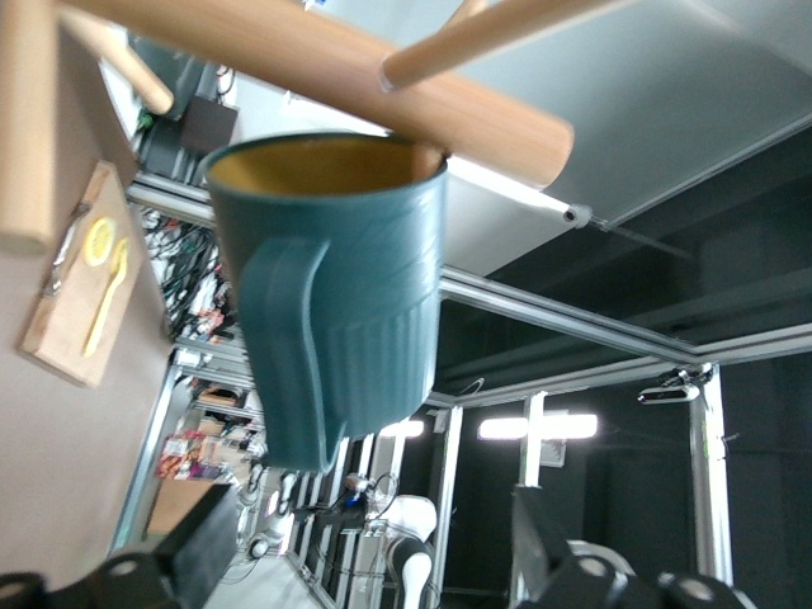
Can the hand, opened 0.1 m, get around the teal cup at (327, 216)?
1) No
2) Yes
2) Yes

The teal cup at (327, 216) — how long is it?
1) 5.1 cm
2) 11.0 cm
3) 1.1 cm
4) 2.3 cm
2) 11.0 cm

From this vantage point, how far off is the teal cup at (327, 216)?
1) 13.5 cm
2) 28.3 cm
1) 13.5 cm

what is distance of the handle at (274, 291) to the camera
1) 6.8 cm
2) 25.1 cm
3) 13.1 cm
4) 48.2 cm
3) 13.1 cm

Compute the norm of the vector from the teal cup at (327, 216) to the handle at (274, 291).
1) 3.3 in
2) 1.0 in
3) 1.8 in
2) 1.0 in

